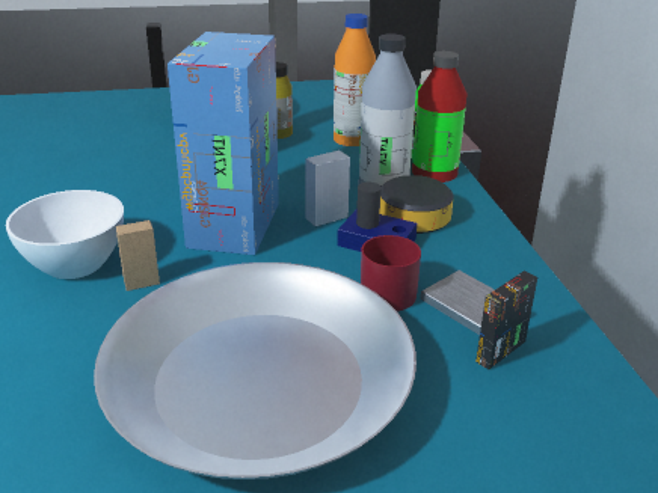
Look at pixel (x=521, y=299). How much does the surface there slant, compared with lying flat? 89 deg
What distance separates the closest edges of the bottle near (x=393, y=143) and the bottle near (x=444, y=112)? 0.019 m
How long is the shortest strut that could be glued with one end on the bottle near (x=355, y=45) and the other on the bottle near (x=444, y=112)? 0.093 m
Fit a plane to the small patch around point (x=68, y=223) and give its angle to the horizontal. 61 deg
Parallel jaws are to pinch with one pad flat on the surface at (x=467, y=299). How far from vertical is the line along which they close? 0 deg
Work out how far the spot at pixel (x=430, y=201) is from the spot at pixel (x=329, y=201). 0.113 m
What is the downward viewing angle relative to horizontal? 32 deg
